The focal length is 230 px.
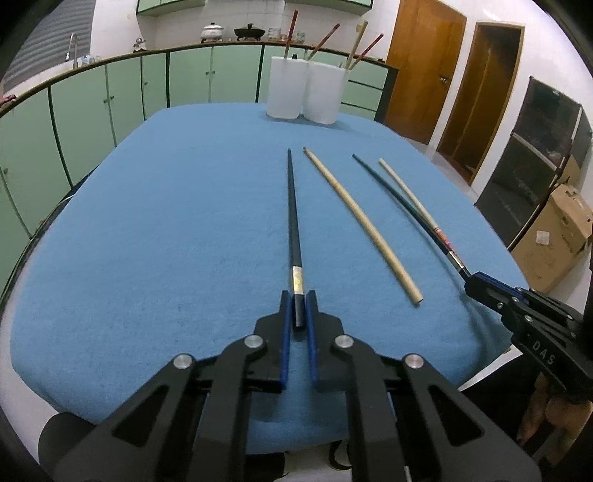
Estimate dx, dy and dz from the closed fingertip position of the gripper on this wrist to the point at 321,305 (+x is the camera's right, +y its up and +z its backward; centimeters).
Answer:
(1.5, -0.3, -0.5)

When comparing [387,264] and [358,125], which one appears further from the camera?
[358,125]

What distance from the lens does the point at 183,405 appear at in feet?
0.160

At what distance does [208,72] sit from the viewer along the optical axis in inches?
60.66

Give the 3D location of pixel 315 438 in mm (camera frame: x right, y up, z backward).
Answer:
(9, -96, -81)

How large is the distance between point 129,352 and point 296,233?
0.139m

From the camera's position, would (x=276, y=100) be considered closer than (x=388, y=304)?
No

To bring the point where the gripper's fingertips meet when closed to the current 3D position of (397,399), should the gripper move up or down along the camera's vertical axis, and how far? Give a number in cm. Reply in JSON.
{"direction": "down", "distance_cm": 2.0}

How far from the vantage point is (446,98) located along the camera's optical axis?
196.8 cm

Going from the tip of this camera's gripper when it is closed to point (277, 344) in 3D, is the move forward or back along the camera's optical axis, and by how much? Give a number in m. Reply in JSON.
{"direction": "back", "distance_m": 0.050}

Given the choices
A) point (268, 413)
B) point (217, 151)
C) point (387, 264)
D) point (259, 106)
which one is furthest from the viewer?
point (259, 106)

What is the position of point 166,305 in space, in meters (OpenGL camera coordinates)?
(-0.080, -0.038, -0.117)

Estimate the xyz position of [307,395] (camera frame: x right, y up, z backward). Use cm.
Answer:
(0.5, -7.7, -9.7)

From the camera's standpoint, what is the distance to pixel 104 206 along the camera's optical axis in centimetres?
16.5

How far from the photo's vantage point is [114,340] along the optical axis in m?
0.093

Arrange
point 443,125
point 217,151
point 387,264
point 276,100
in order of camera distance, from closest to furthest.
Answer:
point 387,264 → point 217,151 → point 276,100 → point 443,125

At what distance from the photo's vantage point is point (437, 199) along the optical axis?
26.8 centimetres

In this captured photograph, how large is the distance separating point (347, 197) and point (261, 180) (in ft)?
0.287

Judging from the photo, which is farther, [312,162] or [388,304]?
[312,162]

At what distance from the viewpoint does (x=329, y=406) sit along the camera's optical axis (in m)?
0.094

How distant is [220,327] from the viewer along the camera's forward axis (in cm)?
11.6

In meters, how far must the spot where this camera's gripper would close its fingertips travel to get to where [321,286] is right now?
0.022

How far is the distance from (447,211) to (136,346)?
342 mm

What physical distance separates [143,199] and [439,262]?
0.285 meters

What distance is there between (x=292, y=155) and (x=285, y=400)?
26.0 cm

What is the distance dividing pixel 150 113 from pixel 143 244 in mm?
2147

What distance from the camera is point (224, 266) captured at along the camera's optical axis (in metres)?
0.144
